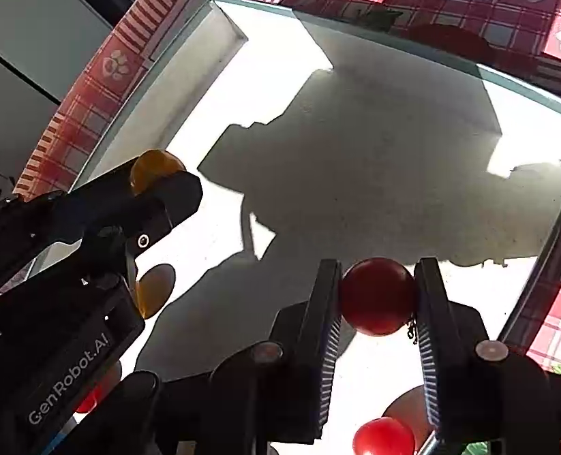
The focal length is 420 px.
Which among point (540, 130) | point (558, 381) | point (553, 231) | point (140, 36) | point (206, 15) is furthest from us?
point (140, 36)

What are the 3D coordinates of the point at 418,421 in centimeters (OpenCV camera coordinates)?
(4.5, 7.0, 13.2)

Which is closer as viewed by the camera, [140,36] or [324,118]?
[324,118]

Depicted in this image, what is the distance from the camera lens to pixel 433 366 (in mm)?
79

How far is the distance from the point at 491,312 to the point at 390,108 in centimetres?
9.5

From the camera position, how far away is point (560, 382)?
0.216 feet

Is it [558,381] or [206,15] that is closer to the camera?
[558,381]

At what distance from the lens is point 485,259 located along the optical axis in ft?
0.446

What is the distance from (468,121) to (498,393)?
117mm

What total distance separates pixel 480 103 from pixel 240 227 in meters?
0.115

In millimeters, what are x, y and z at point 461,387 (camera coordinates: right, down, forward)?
(33, 32, 72)

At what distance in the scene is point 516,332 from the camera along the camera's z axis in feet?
0.413

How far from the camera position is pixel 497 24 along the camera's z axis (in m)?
0.160

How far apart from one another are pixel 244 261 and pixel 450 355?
118mm

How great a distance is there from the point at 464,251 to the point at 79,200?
152mm

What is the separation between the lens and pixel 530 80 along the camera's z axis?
0.477 ft

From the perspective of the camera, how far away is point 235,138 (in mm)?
209

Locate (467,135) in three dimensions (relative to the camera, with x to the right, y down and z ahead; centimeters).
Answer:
(7.3, -3.5, 15.0)

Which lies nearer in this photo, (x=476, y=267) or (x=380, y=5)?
(x=476, y=267)

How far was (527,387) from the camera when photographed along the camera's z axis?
64 mm

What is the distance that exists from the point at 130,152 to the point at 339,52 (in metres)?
0.130

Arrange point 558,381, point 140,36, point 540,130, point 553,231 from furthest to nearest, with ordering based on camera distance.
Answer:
1. point 140,36
2. point 540,130
3. point 553,231
4. point 558,381

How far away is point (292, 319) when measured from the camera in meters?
0.099
